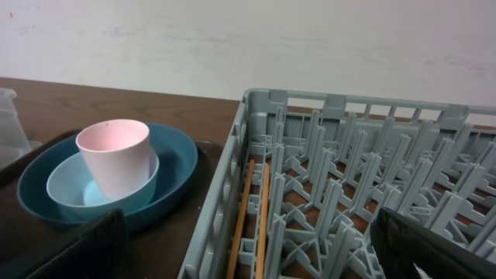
How far are the tips of the gripper jaws from the light-blue bowl near column 73, row 189, in cm? The fingertips are 29.8 cm from the light-blue bowl near column 73, row 189.
How far must the jaws travel forward to reach the level of the pink cup near column 112, row 142, in cm? Approx. 21.0 cm.
For alignment with the pink cup near column 112, row 142, is a left correction of the hand required? Yep
